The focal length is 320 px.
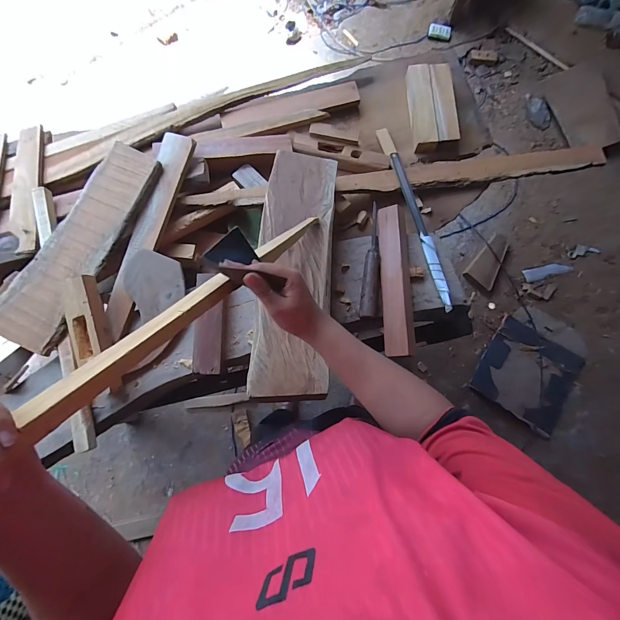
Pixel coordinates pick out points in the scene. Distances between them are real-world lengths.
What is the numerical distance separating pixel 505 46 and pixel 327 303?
1.97 metres

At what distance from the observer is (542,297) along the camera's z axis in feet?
4.54

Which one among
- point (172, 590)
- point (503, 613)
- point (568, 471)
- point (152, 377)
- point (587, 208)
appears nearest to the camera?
point (503, 613)

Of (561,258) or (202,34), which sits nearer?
(561,258)

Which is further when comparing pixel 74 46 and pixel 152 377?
pixel 74 46

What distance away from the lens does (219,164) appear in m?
0.69

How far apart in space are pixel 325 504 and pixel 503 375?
4.439ft

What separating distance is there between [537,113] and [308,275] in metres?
1.71

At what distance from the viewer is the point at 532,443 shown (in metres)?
1.23

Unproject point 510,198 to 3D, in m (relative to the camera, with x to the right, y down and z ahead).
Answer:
(0.925, -0.514, 1.478)

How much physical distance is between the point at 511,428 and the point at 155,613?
4.634 ft

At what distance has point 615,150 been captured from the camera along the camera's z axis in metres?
1.47

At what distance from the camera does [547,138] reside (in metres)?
1.51

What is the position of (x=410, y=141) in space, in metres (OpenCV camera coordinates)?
(0.231, -0.387, 0.736)

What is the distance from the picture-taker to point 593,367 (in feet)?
4.30

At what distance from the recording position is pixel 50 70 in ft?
5.61

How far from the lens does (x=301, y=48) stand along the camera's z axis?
1.67 metres

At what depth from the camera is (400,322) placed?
0.56 metres

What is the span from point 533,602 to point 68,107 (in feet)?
8.12

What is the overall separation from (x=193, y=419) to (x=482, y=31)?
2.31m

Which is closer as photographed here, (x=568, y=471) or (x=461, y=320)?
(x=461, y=320)

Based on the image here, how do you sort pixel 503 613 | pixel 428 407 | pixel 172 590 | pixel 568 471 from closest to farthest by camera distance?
pixel 503 613 → pixel 172 590 → pixel 428 407 → pixel 568 471

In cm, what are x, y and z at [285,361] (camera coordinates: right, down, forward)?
(-3.9, 8.3, 52.1)
